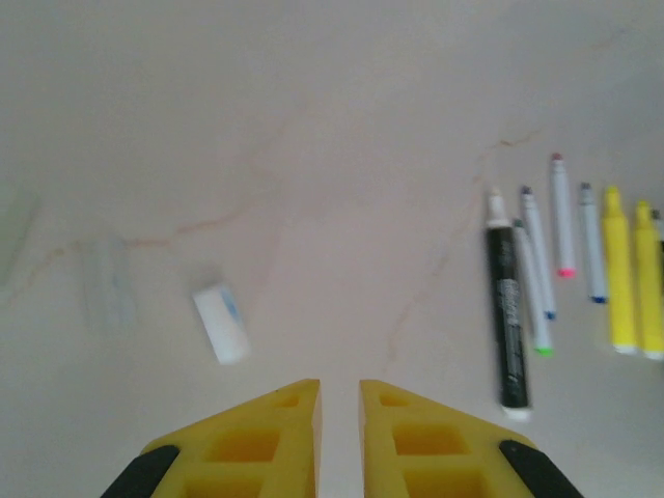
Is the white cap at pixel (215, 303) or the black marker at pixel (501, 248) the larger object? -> The black marker wins.
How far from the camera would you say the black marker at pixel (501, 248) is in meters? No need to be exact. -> Estimated at 0.24 meters.
